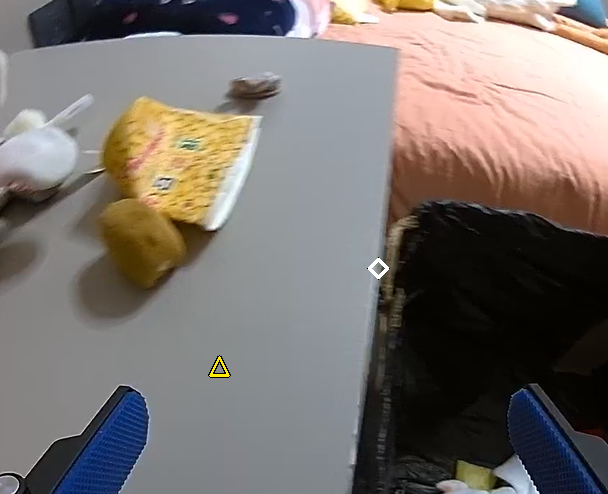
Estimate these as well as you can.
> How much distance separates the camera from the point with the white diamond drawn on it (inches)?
~8.5 inches
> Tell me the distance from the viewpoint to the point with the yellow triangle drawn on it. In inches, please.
~7.1 inches
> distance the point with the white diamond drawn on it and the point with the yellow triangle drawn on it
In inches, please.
~3.5 inches
